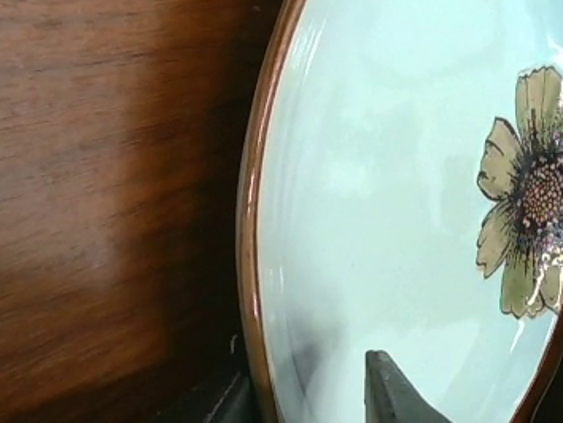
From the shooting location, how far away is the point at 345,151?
156mm

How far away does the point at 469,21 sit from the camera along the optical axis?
0.188 m

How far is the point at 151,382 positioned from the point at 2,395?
0.031 m

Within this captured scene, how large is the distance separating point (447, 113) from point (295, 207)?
0.074 m

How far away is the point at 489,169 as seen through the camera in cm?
21.7

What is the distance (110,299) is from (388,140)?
3.40 inches

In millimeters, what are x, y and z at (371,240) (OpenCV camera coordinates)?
(25, 8, 170)

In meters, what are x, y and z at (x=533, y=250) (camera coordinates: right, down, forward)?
(0.104, 0.016, 0.247)

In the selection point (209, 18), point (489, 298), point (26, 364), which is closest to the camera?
point (26, 364)

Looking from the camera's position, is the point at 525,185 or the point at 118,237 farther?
the point at 525,185

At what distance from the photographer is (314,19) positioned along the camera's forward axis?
12.1 centimetres

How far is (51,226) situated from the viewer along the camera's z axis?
0.367 feet

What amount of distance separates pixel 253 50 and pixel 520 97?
0.126 m

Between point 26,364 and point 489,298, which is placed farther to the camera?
point 489,298

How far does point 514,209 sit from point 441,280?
0.188 feet

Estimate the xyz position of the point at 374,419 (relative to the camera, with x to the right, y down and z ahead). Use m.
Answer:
(0.016, 0.035, 0.102)

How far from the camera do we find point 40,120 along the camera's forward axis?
109mm

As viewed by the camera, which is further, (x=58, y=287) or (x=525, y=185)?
(x=525, y=185)

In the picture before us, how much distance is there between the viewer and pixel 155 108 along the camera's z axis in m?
0.125

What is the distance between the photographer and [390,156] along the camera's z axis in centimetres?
17.1

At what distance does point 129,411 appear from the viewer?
12.8 cm

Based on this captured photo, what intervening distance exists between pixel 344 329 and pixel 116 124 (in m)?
0.079

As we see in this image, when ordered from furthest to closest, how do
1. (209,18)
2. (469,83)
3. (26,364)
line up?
(469,83)
(209,18)
(26,364)
